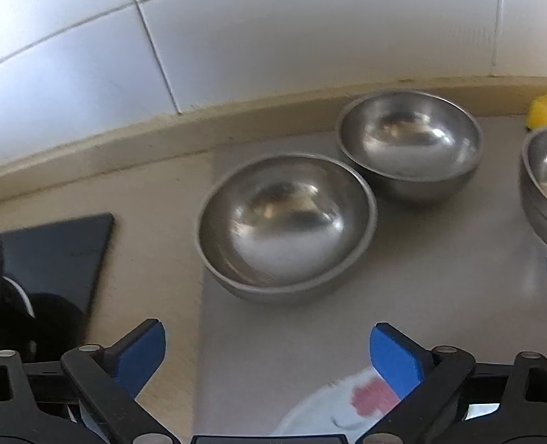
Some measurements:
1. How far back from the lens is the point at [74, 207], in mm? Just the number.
368
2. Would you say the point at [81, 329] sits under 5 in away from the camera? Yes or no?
no
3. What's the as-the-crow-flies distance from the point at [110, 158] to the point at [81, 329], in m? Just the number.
0.191
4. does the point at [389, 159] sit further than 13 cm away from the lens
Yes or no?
yes
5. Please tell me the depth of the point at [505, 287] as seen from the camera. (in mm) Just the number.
231
